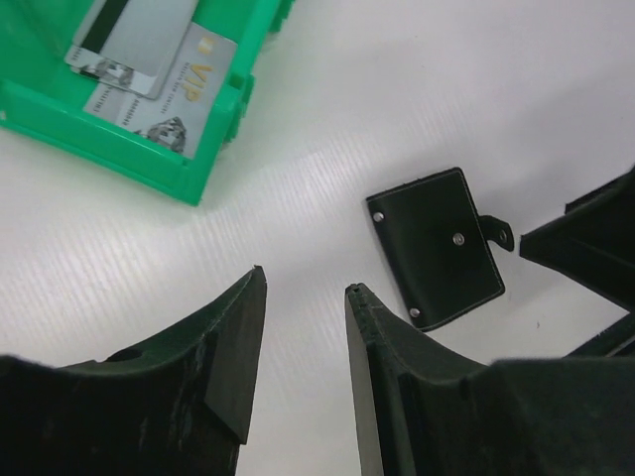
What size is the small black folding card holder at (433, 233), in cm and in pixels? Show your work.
Real size ≈ 10.3 cm
Edges: (422, 179), (474, 307)
Apparent size = √((474 - 422)² + (307 - 179)²) = 138 px
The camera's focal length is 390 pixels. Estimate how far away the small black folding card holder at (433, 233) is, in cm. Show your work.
Distance = focal length × real size / apparent size = 390 × 10.3 / 138 = 29.1 cm
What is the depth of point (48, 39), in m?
0.211
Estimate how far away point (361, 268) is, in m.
0.277
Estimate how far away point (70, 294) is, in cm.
22.5
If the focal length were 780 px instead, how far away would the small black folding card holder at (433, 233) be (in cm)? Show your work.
Distance = focal length × real size / apparent size = 780 × 10.3 / 138 = 58.2 cm
